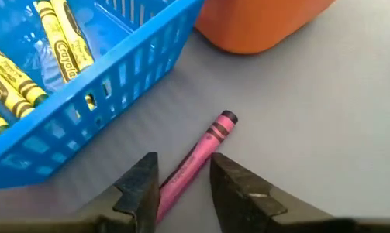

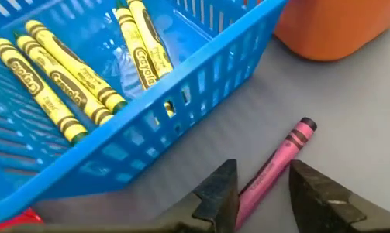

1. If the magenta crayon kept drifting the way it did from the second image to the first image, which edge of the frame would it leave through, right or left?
left
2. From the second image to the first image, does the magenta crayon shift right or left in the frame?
left
